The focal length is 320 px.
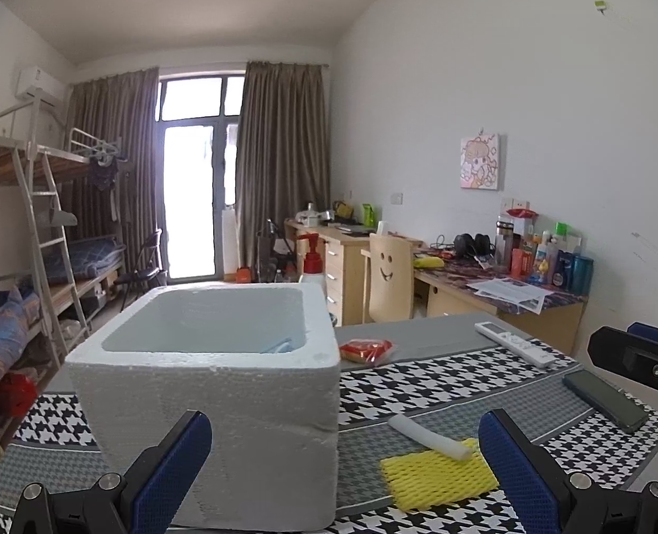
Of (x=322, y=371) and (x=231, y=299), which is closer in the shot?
(x=322, y=371)

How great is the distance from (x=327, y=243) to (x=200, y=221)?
2218 millimetres

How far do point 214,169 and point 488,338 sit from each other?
3816mm

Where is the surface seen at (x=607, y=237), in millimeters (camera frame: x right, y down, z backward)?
(1038, -166, -891)

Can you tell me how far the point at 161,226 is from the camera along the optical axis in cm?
357.8

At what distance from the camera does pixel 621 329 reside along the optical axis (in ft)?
2.673

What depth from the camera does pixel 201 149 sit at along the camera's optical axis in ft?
11.864

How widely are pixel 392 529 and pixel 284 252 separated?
318.9 cm

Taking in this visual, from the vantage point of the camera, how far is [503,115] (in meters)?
1.350

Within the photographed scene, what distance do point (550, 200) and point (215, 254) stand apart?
3.633 meters

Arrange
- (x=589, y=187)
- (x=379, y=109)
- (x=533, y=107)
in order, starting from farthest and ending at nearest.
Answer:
(x=379, y=109)
(x=533, y=107)
(x=589, y=187)

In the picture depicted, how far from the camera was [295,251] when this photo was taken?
3.343 metres

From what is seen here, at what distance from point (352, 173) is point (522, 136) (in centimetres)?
213.8

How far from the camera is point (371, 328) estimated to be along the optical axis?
2.062 ft

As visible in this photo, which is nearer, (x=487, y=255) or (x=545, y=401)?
(x=545, y=401)

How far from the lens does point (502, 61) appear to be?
1270 mm

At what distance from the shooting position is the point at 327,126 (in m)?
3.841

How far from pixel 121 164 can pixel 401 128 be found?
9.557ft

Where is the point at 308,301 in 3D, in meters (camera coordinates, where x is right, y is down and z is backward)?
(-0.017, 0.028, -0.269)

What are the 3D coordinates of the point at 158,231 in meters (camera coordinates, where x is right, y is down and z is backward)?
(-1.584, -0.383, -2.734)

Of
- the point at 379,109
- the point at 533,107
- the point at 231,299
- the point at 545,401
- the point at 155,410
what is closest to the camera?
the point at 155,410

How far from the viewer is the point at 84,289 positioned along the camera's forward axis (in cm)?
213.2

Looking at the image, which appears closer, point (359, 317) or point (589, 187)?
point (589, 187)
